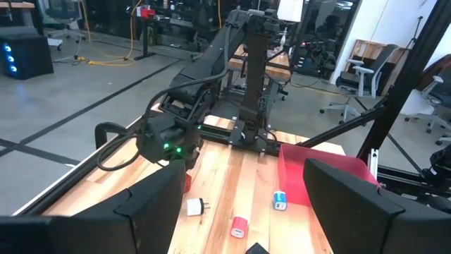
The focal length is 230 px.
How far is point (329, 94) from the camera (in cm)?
447.5
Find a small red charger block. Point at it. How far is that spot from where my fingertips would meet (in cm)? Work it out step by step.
Where the fingertips would meet: pixel (248, 169), depth ≈ 11.0 cm
Small red charger block: pixel (238, 231), depth ≈ 46.4 cm
Forward = object depth − fingertip depth = 46.4 − 11.0 = 35.4 cm
Right of the fingertips ≈ 1.4 cm
Down from the fingertips ≈ 19.0 cm
Distance = √(forward² + right² + down²) = √(35.4² + 1.4² + 19.0²) = 40.2 cm
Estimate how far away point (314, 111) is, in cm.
358.0
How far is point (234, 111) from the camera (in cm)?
274.1
